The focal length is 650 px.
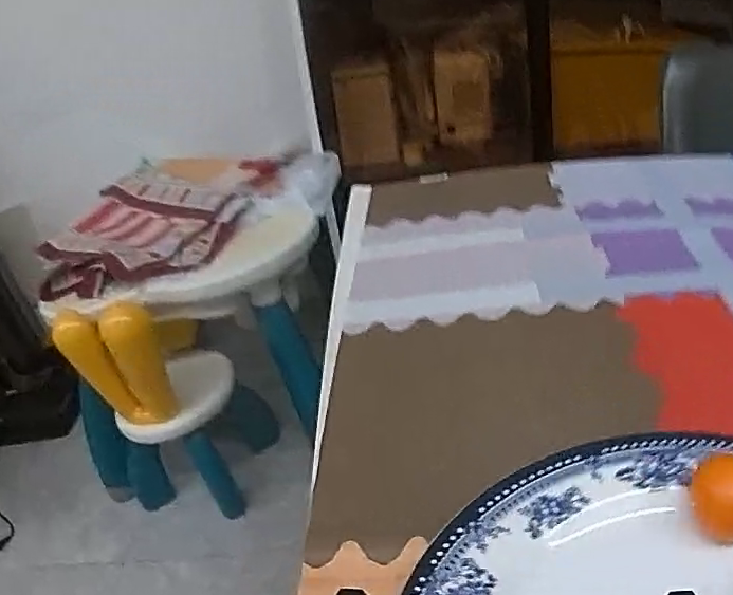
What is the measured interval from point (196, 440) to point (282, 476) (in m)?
0.21

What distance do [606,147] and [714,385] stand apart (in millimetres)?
1001

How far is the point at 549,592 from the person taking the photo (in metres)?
0.21

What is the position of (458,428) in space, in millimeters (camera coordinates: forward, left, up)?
(303, -44, -62)

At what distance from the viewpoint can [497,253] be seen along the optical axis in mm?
450

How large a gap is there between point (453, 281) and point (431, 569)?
235 mm

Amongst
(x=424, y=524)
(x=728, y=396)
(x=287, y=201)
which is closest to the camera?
(x=424, y=524)

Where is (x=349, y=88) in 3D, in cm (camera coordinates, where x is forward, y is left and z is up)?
(124.1, 4.8, 41.3)

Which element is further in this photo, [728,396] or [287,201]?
[287,201]

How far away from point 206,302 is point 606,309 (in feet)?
2.85

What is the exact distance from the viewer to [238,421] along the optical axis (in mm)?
1391

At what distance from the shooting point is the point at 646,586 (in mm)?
202

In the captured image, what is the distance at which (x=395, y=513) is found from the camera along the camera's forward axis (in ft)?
0.86

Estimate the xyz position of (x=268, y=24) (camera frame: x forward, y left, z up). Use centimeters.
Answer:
(140.7, 25.0, 63.3)

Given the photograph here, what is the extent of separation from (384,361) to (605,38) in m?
1.03

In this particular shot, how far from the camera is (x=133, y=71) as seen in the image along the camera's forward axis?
4.800 feet

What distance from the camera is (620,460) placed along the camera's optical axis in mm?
248

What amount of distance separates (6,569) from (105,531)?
293 millimetres

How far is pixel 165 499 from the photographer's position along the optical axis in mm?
1332

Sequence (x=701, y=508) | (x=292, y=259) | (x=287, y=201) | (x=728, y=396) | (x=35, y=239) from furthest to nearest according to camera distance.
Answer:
(x=35, y=239) > (x=287, y=201) > (x=292, y=259) > (x=728, y=396) > (x=701, y=508)

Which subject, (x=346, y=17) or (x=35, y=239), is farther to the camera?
(x=35, y=239)

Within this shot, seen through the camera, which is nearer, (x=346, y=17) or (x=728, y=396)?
(x=728, y=396)

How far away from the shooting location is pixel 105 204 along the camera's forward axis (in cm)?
137.9
